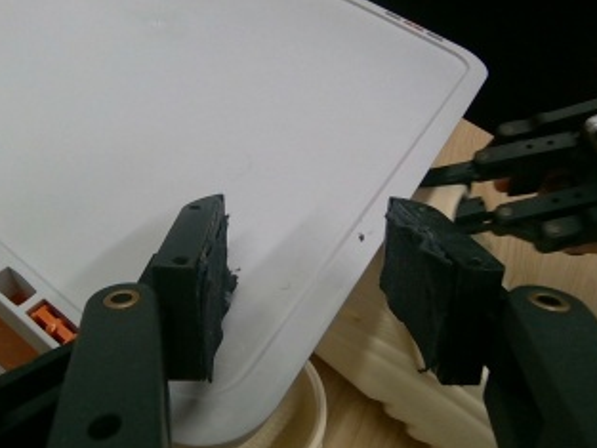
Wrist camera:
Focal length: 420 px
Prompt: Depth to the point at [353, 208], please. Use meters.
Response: 0.136

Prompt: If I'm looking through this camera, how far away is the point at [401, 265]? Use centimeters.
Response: 9.1

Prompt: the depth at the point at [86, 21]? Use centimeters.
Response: 16.3

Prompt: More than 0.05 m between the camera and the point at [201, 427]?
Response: Yes.

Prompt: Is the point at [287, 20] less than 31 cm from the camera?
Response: Yes.

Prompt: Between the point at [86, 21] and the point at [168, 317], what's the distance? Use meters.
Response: 0.151

